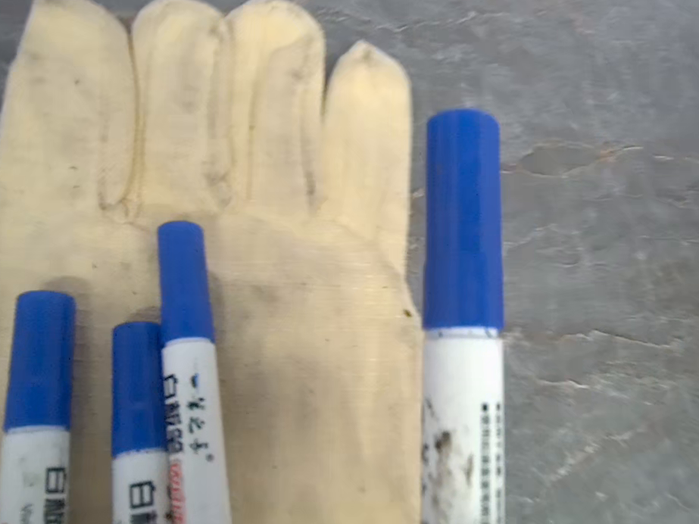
Of point (558, 154) and the glove at (261, 107), the more remote from the camera is point (558, 154).
The distance separating point (610, 44) and the glove at (261, 107) is roughly 22 cm.
The camera is separated from point (495, 41) by 27 cm.
The distance from the camera to point (610, 44) is 30 cm.
Point (185, 266) lies at roughly 16 cm from the camera.
Point (354, 419) is at a depth of 16 cm.
Point (11, 360) lies at roughly 15 cm from the camera.
